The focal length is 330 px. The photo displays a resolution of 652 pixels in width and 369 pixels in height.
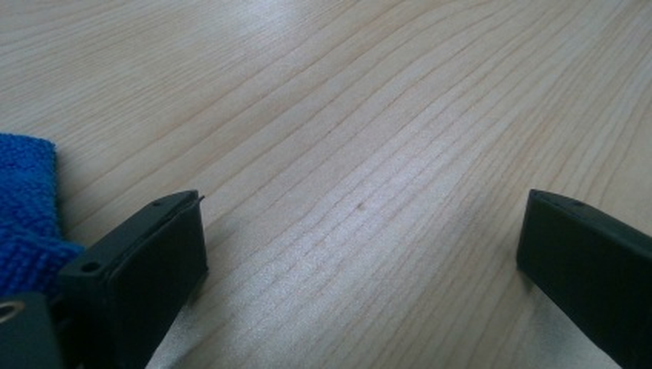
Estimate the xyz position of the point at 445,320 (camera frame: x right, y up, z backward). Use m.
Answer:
(0.032, -0.037, -0.090)

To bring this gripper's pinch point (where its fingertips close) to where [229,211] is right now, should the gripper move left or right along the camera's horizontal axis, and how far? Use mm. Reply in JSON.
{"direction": "left", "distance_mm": 40}

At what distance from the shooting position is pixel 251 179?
4.32 inches

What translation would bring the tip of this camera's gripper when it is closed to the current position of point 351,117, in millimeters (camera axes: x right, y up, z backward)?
(-1, 32, -7)

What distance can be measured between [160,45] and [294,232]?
0.101 metres

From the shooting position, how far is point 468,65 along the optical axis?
0.132 meters

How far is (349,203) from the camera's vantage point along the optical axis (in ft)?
0.347

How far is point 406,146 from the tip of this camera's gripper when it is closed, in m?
0.027

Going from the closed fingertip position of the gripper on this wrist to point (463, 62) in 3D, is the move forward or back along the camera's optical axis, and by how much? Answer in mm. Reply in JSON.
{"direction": "forward", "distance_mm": 20}

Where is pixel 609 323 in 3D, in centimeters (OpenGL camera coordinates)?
(5.4, -2.7, -6.4)

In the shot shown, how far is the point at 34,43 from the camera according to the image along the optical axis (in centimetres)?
13.8

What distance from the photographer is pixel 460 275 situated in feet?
0.313

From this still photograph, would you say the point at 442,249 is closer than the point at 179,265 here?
No

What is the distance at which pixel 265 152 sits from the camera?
11.4cm

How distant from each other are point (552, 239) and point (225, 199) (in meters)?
0.090

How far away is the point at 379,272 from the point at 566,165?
7.5cm

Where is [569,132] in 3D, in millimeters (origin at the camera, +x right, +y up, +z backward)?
(87, 18, -118)

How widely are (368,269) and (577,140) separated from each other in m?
0.089

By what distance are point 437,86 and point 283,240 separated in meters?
0.082

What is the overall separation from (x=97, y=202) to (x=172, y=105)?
0.139ft

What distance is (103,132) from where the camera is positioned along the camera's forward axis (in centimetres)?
11.8

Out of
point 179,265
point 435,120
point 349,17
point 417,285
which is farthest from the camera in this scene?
point 349,17

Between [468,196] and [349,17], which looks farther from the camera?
[349,17]

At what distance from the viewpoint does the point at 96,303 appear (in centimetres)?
5.4

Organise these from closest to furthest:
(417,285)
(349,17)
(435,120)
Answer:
(417,285) → (435,120) → (349,17)

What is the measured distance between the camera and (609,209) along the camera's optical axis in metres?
0.104

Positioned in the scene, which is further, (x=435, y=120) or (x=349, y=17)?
(x=349, y=17)
